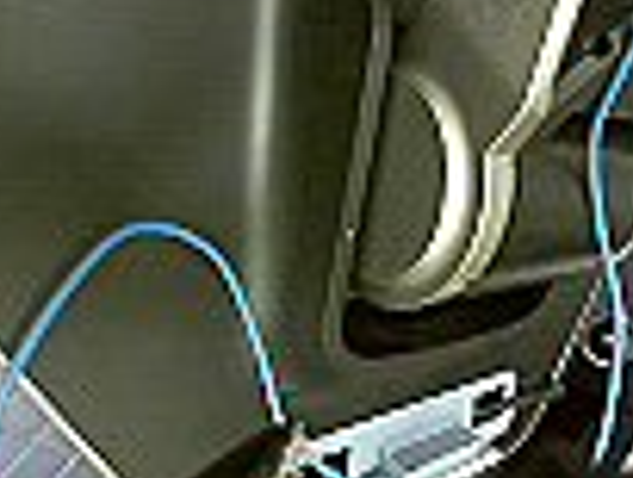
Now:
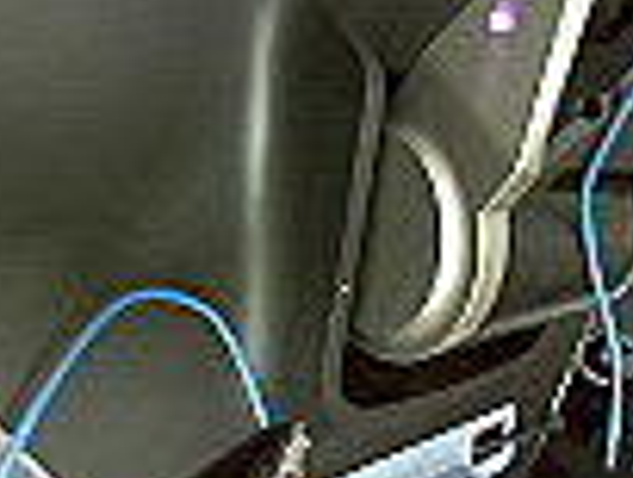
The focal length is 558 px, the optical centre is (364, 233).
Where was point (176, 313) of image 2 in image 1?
[178, 249]
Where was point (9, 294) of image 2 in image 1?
[13, 220]
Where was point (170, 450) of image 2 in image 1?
[171, 388]
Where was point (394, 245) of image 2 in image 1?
[397, 190]
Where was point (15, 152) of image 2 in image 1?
[21, 76]
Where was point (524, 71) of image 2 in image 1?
[533, 8]
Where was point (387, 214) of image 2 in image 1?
[392, 159]
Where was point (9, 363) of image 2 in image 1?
[13, 288]
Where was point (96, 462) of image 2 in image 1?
[97, 394]
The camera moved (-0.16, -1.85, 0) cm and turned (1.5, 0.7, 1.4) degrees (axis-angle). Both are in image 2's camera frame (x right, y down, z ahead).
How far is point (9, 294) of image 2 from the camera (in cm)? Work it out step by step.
Match in image 1: (13, 220)
Lens distortion: small
With the camera's turn undone = (13, 220) rotated by (-1.5, -0.7, -1.4) degrees = (3, 243)
Shift in y = 243 - 294 = -51 px
Pixels from centre = 243 - 233 = 10 px
Depth = (focal length × move down - pixels from centre × move ahead) / shift = (558 × (-1.85) - 10 × 0) / (-51) = (-1032.3 - 0) / (-51) = -1032.3 / (-51) = 20.2 cm
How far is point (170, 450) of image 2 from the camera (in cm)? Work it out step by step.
Match in image 1: (171, 388)
Lens distortion: small
With the camera's turn undone = (171, 388) rotated by (-1.5, -0.7, -1.4) degrees = (166, 409)
Shift in y = 409 - 450 = -41 px
Pixels from centre = 409 - 233 = 176 px
Depth = (focal length × move down - pixels from centre × move ahead) / shift = (558 × (-1.85) - 176 × 0) / (-41) = (-1032.3 - 0) / (-41) = -1032.3 / (-41) = 25.2 cm
